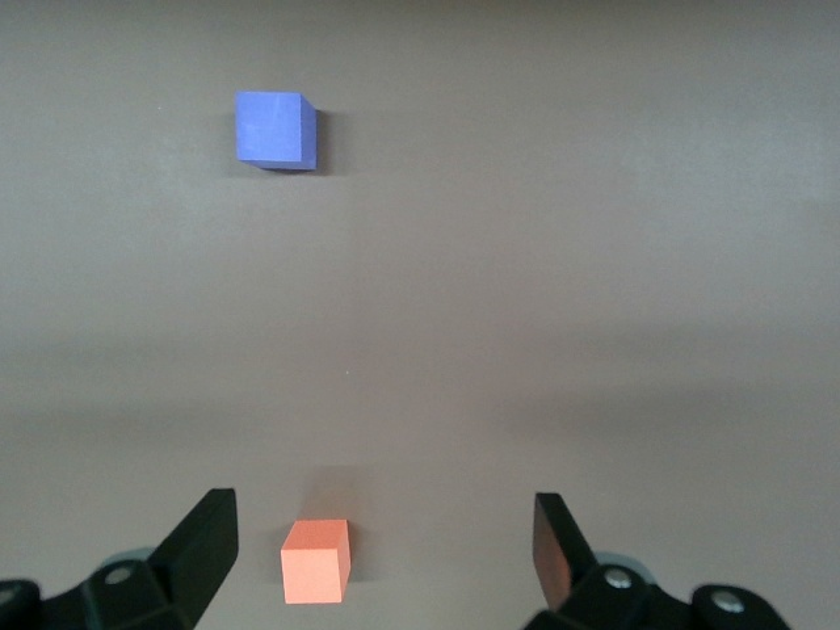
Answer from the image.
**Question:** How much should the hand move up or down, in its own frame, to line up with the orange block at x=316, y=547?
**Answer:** Move the gripper 230 millimeters down.

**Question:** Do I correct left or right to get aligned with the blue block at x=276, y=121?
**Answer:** That's left.

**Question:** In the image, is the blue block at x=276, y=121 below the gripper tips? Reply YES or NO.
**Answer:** NO.

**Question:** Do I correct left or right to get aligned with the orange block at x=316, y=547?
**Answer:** That's left.

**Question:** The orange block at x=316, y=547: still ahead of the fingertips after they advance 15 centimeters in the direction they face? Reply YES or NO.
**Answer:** YES

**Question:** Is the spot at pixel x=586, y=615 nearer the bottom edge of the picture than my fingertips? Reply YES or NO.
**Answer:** YES.

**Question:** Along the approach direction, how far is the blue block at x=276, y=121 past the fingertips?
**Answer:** Roughly 315 millimeters ahead of the tips.

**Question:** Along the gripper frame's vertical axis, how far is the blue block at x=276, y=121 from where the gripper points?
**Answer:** You'd move 200 millimeters up.

